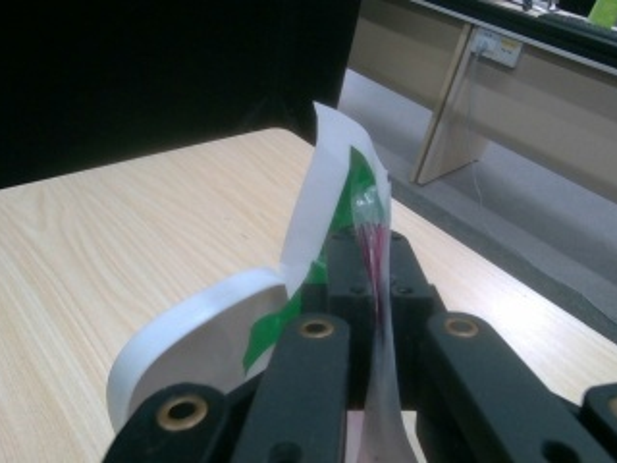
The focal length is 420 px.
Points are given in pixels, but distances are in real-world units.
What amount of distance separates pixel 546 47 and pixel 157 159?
116.3 centimetres

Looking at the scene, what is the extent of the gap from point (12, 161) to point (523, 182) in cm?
216.5

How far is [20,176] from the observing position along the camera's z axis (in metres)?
0.856

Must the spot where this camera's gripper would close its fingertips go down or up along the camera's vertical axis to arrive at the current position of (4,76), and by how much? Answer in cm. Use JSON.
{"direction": "up", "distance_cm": 27.8}

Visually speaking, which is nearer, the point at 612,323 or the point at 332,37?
the point at 332,37

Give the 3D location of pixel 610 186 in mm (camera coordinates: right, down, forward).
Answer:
(1023, -153, 1374)

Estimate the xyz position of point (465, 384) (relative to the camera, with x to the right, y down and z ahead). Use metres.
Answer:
(0.021, 0.021, 0.056)

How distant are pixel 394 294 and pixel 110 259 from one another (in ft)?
1.180

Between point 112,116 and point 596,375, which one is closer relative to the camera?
point 596,375

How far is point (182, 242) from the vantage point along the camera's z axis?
417 millimetres

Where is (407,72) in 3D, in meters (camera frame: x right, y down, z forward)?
(0.413, -0.659, 1.719)

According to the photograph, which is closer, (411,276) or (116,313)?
(411,276)

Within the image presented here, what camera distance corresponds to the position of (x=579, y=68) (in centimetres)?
129.4

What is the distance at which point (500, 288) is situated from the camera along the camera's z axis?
0.442 metres

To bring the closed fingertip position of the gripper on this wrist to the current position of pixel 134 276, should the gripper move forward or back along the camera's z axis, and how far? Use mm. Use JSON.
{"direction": "forward", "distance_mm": 261}

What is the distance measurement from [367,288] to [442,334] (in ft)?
0.066

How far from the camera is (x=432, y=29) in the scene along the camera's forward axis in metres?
1.568

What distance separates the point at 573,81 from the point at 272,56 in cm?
97.3

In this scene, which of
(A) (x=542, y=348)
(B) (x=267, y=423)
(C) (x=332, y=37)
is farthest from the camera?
(C) (x=332, y=37)

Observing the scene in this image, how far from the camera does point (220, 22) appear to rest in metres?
0.970

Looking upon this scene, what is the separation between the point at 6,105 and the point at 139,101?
0.253m

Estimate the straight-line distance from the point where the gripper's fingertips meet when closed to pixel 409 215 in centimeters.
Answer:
43.2

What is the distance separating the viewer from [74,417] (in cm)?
27.4

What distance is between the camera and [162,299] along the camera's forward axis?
35.8 centimetres

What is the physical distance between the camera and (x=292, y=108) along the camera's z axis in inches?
51.07

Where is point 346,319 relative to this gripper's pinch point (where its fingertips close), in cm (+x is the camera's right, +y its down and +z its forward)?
(-0.5, 0.8, -3.1)

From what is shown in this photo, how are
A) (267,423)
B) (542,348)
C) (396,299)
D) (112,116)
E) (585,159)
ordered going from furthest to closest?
(585,159) > (112,116) > (542,348) > (396,299) > (267,423)
